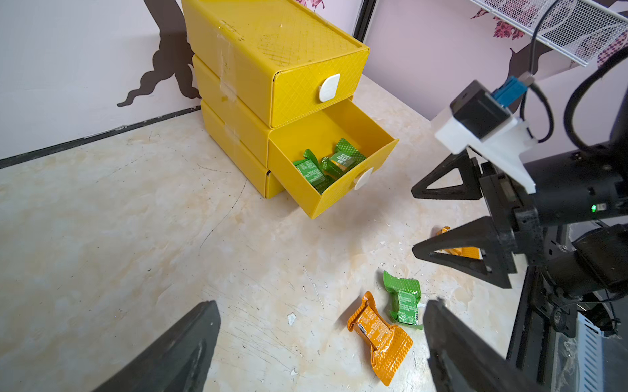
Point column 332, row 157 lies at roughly 0.359 meters from the camera.
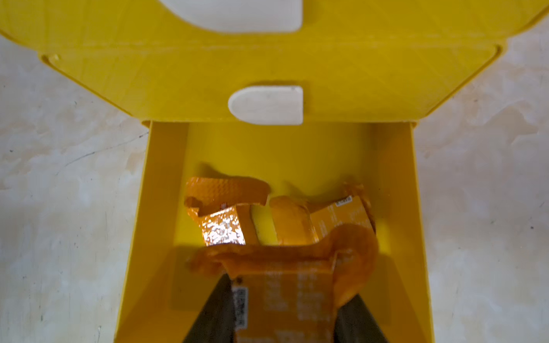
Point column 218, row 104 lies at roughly 0.145 meters from the camera.
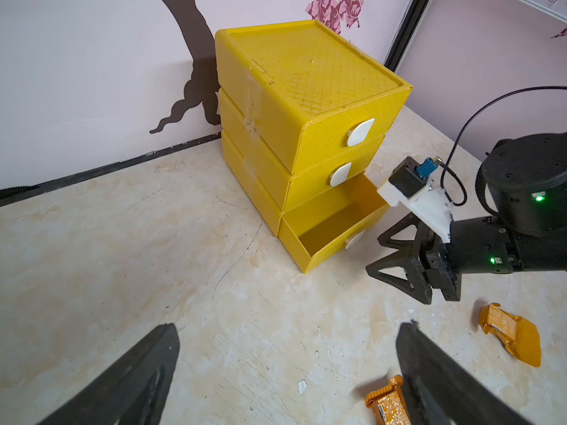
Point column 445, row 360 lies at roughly 0.075 meters from the camera.
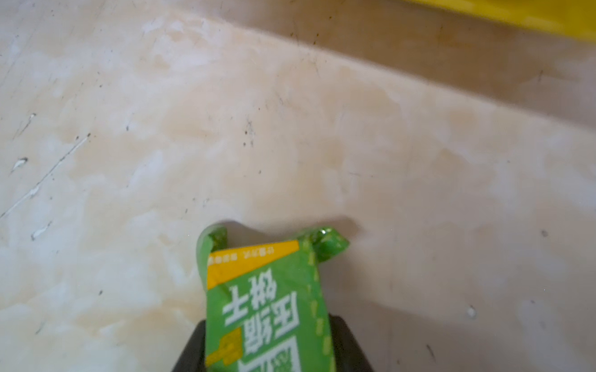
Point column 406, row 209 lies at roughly 0.122 meters from the camera.
